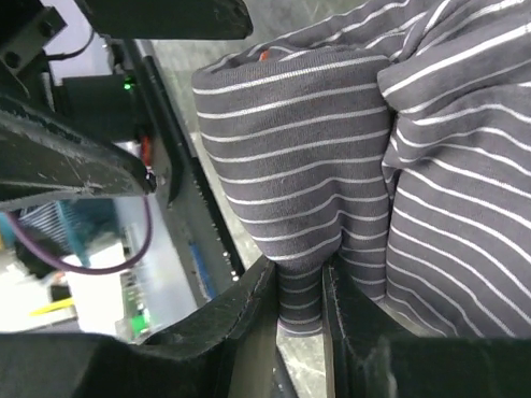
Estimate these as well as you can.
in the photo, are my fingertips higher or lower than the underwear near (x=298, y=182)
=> The fingertips are lower in the photo.
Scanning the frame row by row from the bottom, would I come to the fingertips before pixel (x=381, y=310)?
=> No.
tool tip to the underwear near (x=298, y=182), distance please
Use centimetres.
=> 4.2 cm from the fingertips.
